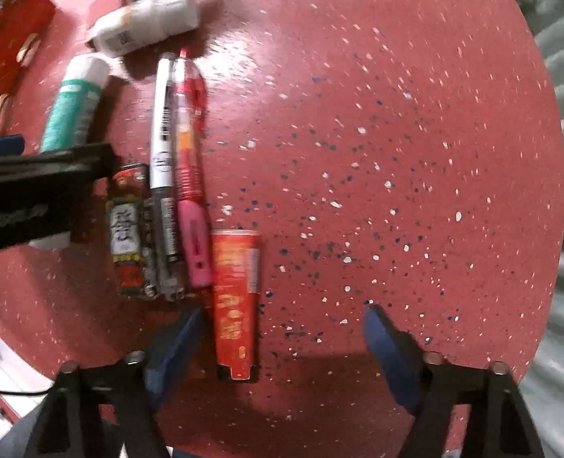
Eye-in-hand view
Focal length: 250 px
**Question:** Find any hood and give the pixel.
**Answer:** no hood in view

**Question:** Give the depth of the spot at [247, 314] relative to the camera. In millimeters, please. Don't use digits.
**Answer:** one hundred five millimetres

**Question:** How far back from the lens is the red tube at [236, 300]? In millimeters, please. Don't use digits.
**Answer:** one hundred four millimetres

